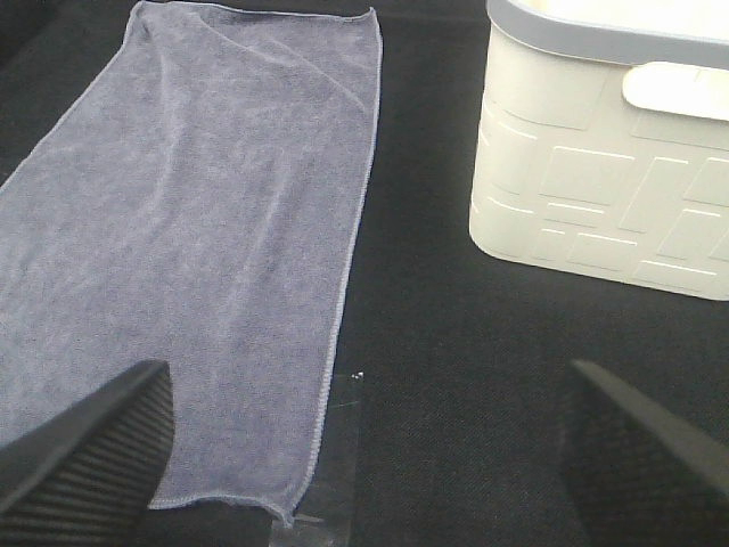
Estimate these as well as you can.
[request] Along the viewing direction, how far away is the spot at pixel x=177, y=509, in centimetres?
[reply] 31cm
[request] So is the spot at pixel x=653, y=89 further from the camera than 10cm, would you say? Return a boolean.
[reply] true
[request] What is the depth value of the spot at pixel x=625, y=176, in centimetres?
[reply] 31cm
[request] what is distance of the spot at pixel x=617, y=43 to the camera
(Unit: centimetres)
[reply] 25cm
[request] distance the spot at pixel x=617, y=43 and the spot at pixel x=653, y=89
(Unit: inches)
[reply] 1in
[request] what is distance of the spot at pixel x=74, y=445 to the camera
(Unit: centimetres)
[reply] 8cm
